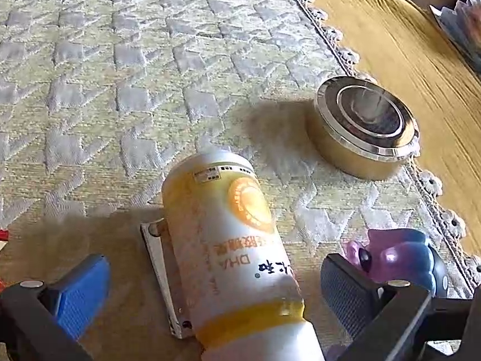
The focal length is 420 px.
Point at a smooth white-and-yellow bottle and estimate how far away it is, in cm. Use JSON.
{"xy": [235, 261], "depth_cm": 15.3}
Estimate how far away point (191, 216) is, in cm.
17.1
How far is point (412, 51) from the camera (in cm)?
39.4
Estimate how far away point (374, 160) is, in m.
0.245
